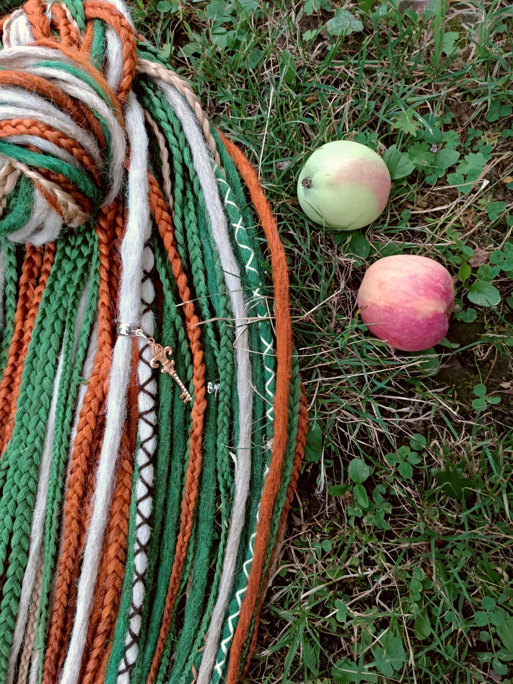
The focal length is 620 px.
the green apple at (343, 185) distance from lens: 41.0cm
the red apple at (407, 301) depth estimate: 40.8cm
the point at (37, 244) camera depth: 41.3cm
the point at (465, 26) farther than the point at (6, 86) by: 7.9cm
